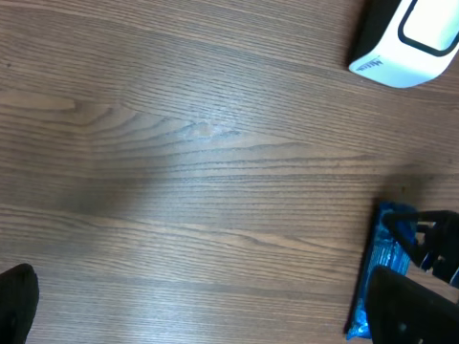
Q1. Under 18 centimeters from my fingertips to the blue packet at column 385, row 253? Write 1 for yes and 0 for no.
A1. 0

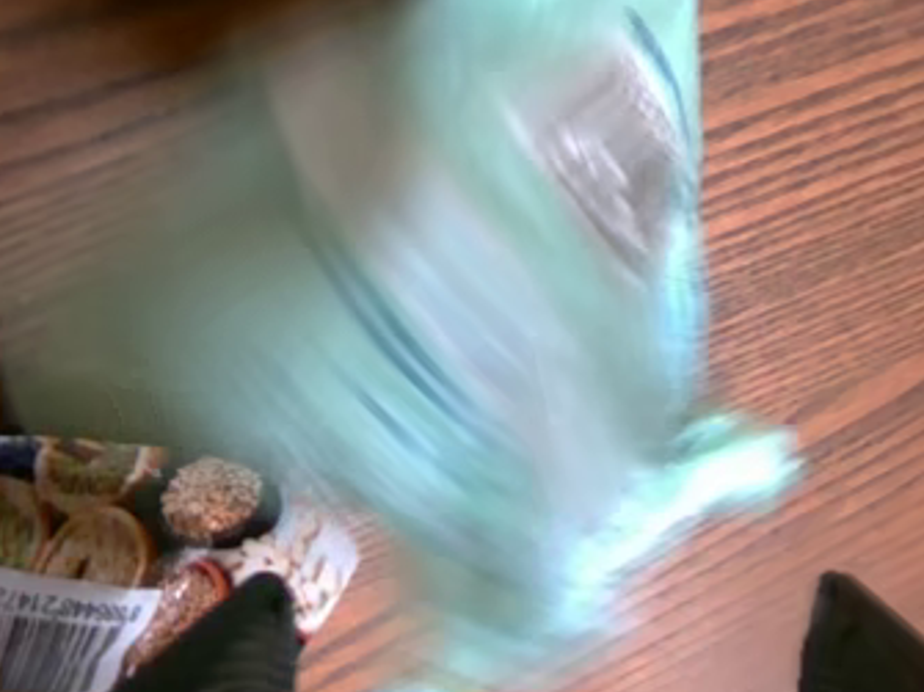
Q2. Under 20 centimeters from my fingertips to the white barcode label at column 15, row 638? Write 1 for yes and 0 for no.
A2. 1

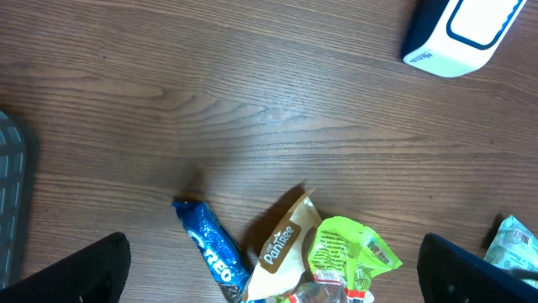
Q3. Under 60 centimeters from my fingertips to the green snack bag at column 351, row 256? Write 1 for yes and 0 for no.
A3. 1

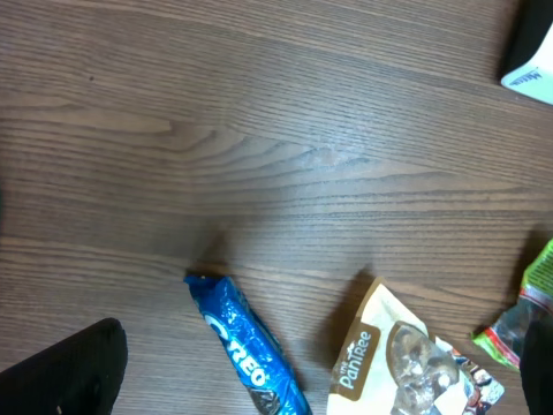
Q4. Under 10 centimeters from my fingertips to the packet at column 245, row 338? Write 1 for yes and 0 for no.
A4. 0

